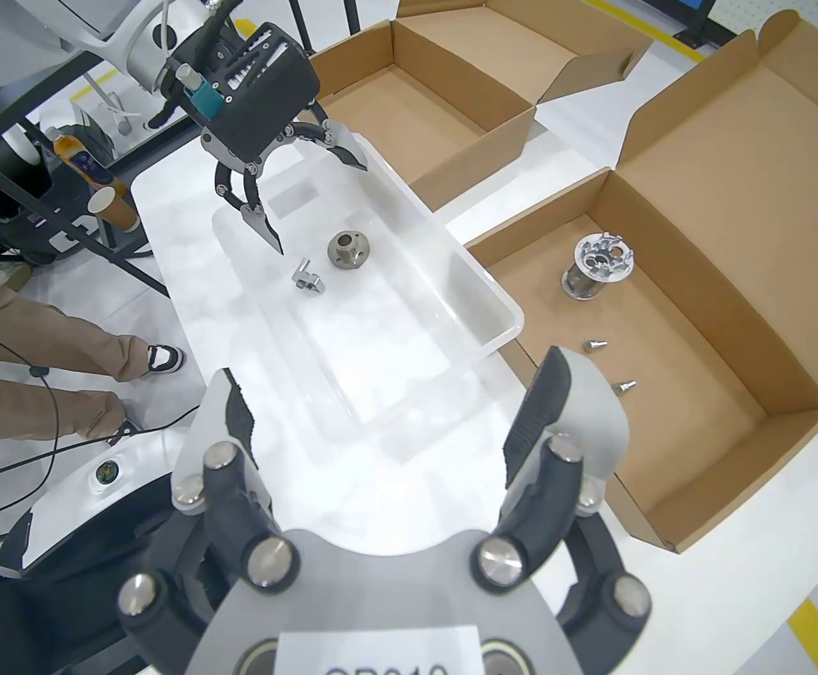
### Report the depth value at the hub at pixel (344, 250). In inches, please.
15.2 inches

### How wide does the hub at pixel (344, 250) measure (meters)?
0.055 meters

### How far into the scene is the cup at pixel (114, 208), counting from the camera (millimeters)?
696 millimeters

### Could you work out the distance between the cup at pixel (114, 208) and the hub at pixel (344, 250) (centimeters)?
72.2 centimeters

